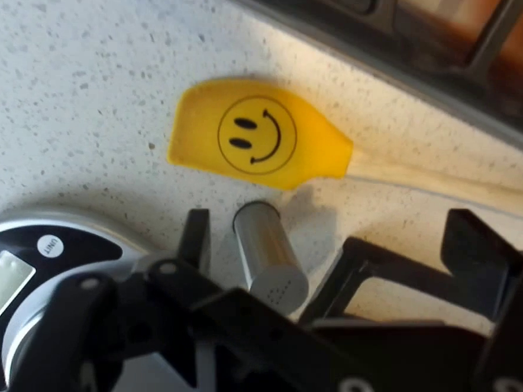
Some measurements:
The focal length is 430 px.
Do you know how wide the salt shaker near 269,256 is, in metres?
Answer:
0.030 metres
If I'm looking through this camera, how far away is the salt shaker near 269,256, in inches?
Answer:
9.3 inches
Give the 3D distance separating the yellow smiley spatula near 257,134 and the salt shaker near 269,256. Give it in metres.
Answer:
0.078 metres
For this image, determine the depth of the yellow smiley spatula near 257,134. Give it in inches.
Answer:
10.6 inches
